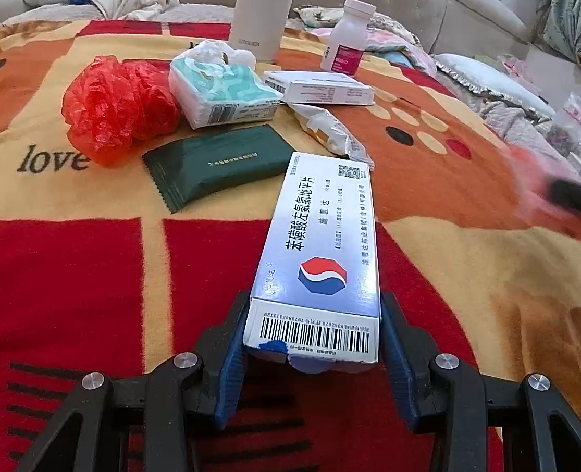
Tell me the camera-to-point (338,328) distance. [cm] 10.1 cm
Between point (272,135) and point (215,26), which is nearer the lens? point (272,135)
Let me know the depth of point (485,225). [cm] 21.6 cm
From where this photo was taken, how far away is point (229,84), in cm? 20.6 cm
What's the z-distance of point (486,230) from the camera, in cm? 21.2 cm
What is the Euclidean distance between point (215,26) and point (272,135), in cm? 38.4 cm
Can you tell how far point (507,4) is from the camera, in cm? 135.7 cm
